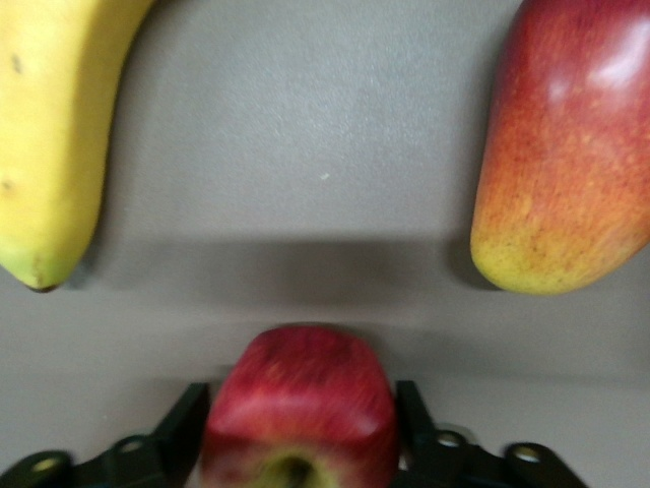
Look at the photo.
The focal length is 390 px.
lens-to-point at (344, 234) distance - 0.163 metres
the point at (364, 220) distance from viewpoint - 0.162 metres
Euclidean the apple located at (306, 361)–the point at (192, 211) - 0.079 metres
